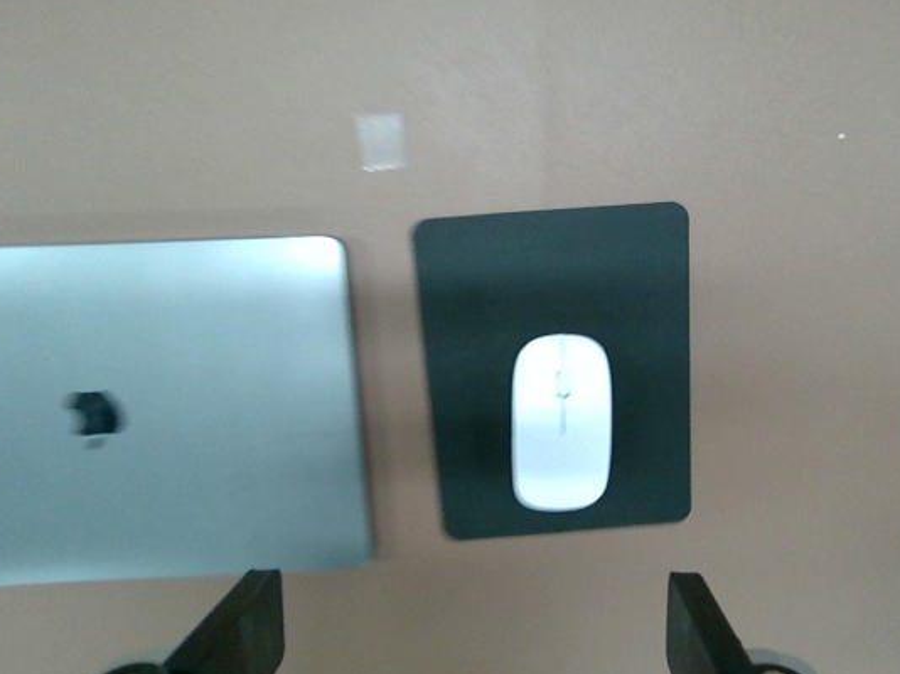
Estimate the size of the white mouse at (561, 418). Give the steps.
Physical size ≈ 11.5 cm
Endpoints: (561, 334), (561, 511)
Apparent size = 511 − 334 = 177 px
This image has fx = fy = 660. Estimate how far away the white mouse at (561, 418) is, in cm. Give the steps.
Distance = focal length × physical size / apparent size = 660 × 11.5 / 177 = 42.9 cm
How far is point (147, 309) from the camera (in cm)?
37.5
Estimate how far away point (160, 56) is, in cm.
35.1
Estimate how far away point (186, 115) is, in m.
0.359
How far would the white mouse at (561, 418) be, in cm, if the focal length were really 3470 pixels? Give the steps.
Distance = focal length × physical size / apparent size = 3470 × 11.5 / 177 = 225.5 cm
